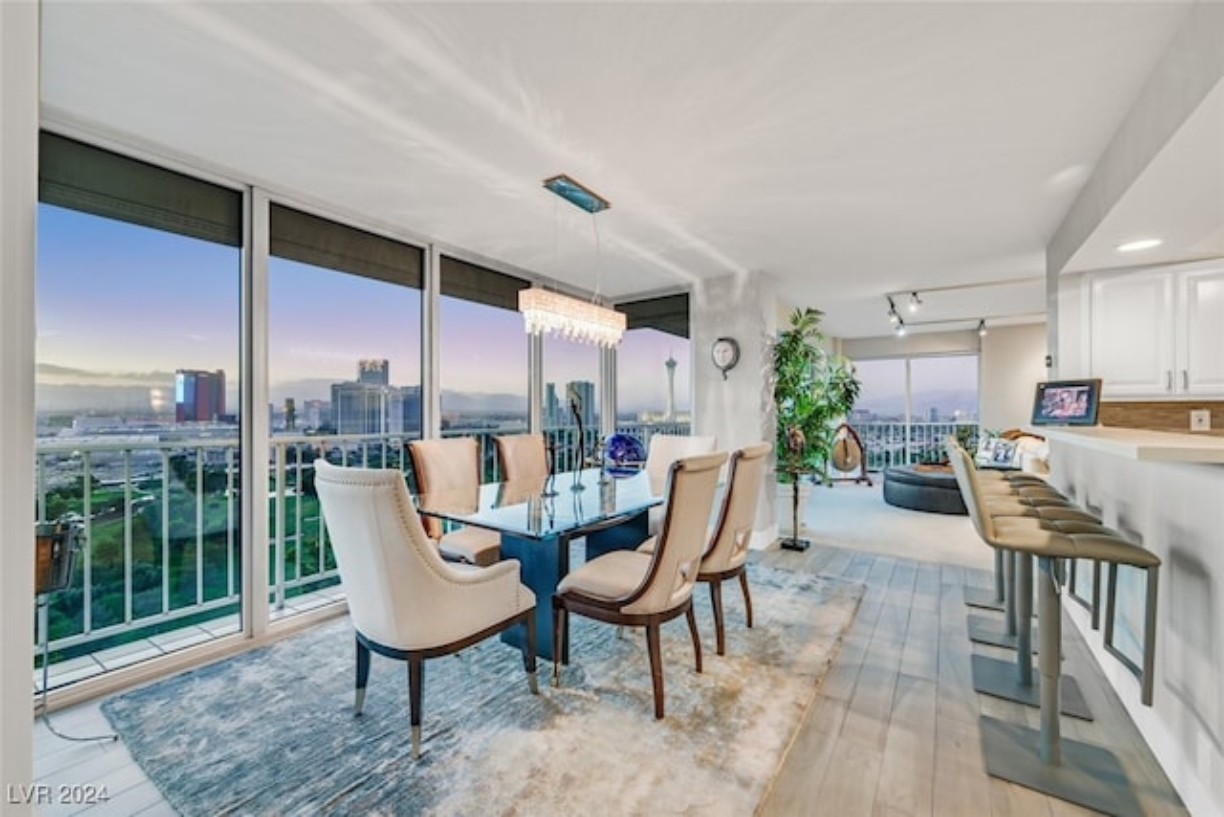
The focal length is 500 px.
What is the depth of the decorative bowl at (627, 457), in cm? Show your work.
Edge pixels: (624, 431), (624, 477)
Real size ≈ 32.0 cm
Apparent size = 477 - 431 = 46 px
Distance = focal length * real size / apparent size = 500 * 32.0 / 46 = 347.8 cm
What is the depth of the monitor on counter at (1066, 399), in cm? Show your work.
Edge pixels: (1033, 402), (1100, 402)
Real size ≈ 36.1 cm
Apparent size = 1100 - 1033 = 67 px
Distance = focal length * real size / apparent size = 500 * 36.1 / 67 = 269.4 cm
